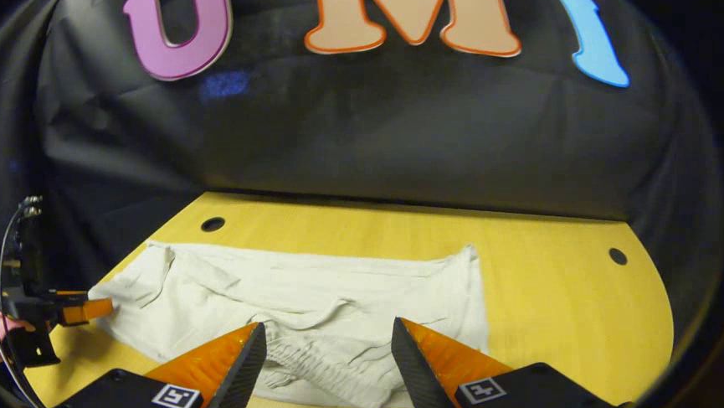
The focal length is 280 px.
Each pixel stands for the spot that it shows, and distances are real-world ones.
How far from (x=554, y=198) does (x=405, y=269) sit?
403 mm

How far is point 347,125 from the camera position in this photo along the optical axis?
46.8cm

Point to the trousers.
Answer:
[325,301]

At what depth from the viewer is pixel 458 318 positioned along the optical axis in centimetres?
25.3

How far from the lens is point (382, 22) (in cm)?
34.3

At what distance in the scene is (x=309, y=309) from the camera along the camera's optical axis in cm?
31.0

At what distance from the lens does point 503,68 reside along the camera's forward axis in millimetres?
363

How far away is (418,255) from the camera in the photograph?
17.65 inches

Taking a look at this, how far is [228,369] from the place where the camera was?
0.272 ft

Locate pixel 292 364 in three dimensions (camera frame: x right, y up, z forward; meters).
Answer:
(-0.064, -0.183, 0.218)

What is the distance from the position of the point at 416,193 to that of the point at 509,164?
20.7 cm

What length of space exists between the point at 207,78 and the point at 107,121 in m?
0.380

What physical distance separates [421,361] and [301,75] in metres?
0.479

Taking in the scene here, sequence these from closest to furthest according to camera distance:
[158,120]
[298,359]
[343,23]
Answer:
[298,359] → [343,23] → [158,120]

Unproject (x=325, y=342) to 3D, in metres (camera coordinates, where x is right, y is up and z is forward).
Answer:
(-0.035, -0.166, 0.247)

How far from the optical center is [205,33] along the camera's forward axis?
33.9 cm

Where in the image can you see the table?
(559,307)

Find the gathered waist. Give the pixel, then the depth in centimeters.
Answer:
(307, 363), 21.9 centimeters

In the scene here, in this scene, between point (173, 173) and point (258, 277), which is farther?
point (173, 173)
